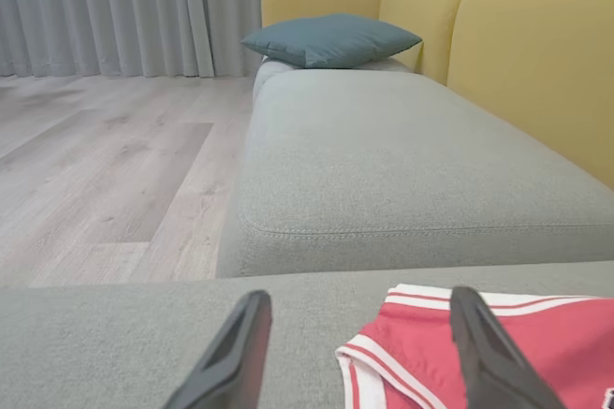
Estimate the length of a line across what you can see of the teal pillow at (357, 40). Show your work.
True span ≈ 65.2 cm
Endpoints: (242, 40), (420, 40)
Span in pixels = 420 - 242 = 178 px
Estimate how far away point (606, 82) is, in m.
0.733
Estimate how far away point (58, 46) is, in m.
3.173
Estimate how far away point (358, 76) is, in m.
1.317
